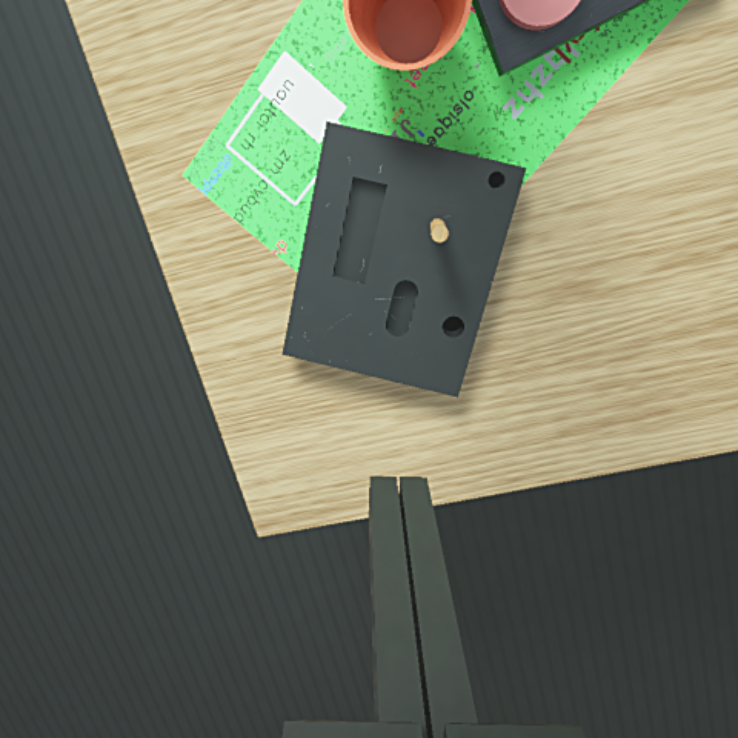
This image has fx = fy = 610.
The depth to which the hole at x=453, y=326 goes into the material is 0.020 m.
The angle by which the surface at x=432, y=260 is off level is 0°.
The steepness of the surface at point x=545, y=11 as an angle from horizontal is 0°.
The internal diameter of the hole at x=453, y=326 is 0.017 m.
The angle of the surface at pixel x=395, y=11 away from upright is 90°.
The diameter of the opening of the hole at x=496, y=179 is 0.012 m.
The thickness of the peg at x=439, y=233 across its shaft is 0.011 m.
